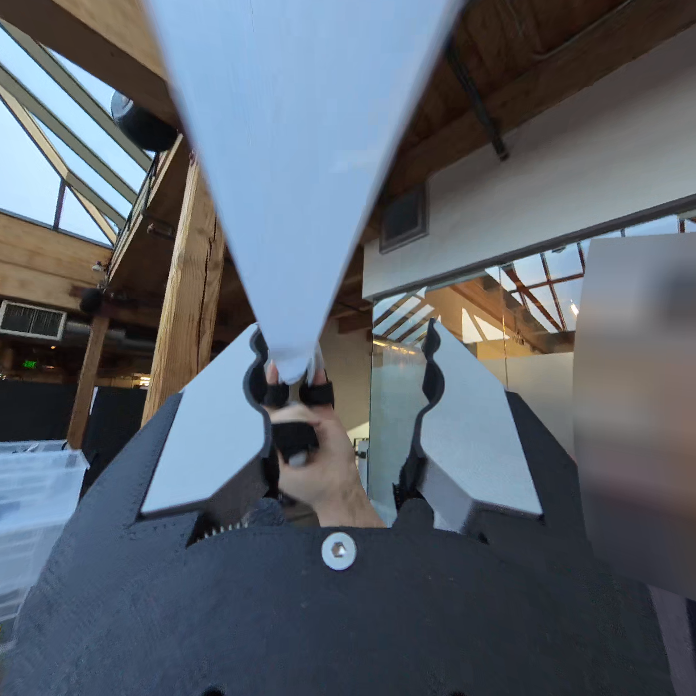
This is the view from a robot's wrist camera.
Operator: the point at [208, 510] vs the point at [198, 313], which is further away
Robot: The point at [198, 313].
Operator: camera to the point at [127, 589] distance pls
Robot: About 48 mm.
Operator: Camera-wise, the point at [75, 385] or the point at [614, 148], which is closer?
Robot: The point at [614, 148].
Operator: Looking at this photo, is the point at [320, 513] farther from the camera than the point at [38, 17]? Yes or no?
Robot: No.
